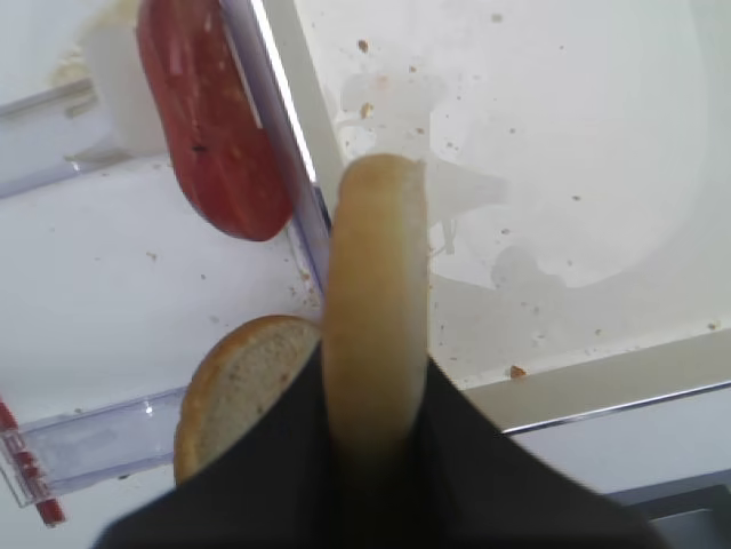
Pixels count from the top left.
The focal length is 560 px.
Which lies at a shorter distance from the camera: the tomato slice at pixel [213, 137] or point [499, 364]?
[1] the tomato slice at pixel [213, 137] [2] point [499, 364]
1

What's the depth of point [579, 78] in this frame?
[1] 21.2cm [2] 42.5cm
1

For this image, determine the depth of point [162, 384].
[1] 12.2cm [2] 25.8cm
2

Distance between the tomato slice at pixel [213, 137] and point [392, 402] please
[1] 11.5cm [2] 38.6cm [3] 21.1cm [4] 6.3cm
1

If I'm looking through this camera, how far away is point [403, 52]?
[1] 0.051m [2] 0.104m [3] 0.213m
3

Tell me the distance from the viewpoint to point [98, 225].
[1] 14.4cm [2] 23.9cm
2

